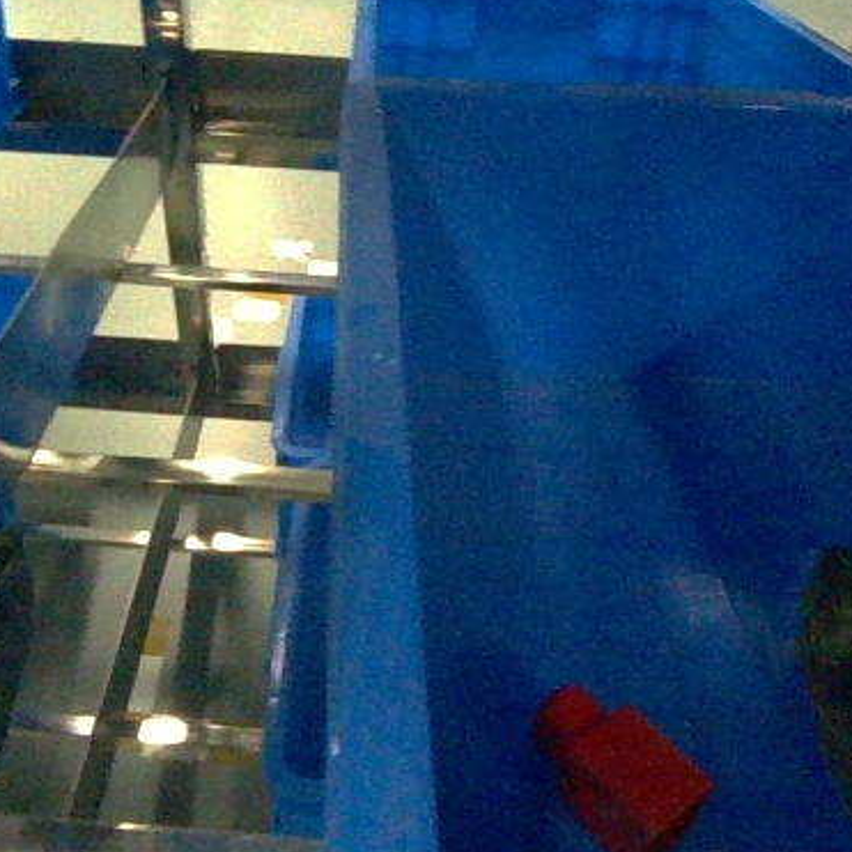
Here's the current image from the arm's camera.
Input: what correction lines the end effector up with the red block at column 623, row 772? horizontal and vertical
[cm] Answer in JSON. Use signs: + is right and down.
Output: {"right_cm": 8.8, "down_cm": 20.0}
Input: What forward advance puts the fingertips level with the red block at column 623, row 772 (cm)? Answer in JSON.
Output: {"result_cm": 11.7}
